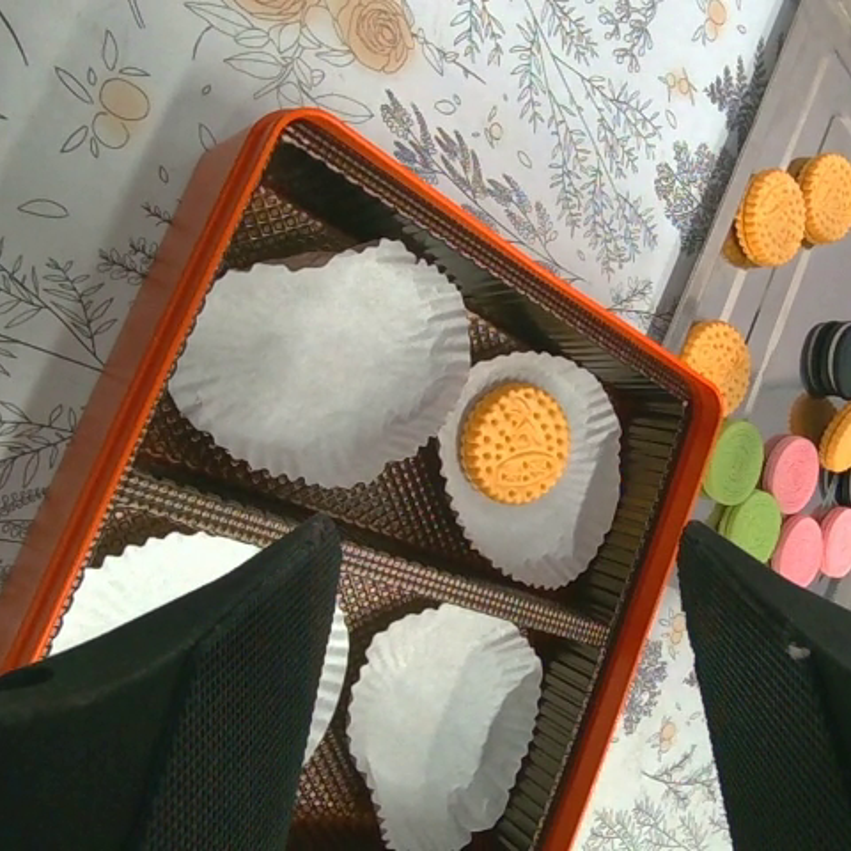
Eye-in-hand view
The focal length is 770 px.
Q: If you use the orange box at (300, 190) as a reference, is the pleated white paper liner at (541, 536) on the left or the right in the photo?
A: right
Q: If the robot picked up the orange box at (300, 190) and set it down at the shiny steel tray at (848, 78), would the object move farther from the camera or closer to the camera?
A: farther
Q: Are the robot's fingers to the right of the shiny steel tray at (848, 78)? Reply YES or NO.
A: NO
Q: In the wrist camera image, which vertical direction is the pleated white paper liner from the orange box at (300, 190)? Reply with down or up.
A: down
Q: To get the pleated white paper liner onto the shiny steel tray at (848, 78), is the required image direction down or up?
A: up
